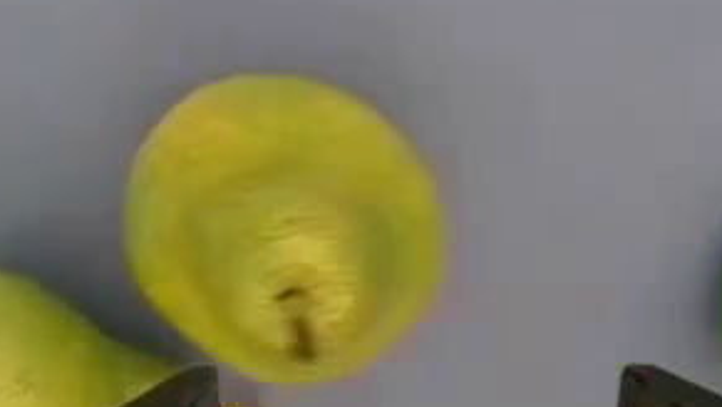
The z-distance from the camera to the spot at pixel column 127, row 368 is 199 mm.
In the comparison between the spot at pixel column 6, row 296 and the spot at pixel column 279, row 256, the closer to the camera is the spot at pixel column 279, row 256.
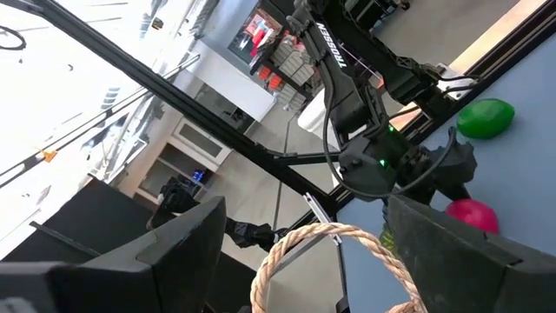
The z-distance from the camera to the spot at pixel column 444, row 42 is 2487 mm.
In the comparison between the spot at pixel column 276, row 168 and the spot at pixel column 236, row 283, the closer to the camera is the spot at pixel column 276, row 168.
